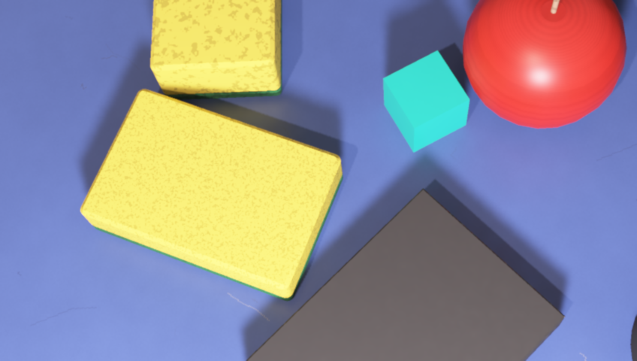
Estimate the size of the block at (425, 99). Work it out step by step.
Actual size ≈ 4.1 cm
Edges: (408, 66), (444, 135)
Apparent size = √((444 - 408)² + (135 - 66)²) = 78 px
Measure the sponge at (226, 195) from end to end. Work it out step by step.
Actual size ≈ 11.2 cm
Edges: (108, 151), (320, 231)
Apparent size = √((320 - 108)² + (231 - 151)²) = 227 px
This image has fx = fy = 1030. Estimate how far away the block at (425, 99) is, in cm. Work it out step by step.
Depth = focal length · actual size / apparent size = 1030 · 4.1 / 78 = 54.1 cm
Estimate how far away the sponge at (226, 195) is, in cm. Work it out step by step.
Depth = focal length · actual size / apparent size = 1030 · 11.2 / 227 = 50.8 cm
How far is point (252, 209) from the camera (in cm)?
48.8
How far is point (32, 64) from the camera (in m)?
0.55
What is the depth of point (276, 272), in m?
0.48
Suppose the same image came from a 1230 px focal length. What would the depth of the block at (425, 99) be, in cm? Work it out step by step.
Depth = focal length · actual size / apparent size = 1230 · 4.1 / 78 = 64.7 cm
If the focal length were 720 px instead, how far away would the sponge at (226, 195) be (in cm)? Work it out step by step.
Depth = focal length · actual size / apparent size = 720 · 11.2 / 227 = 35.5 cm
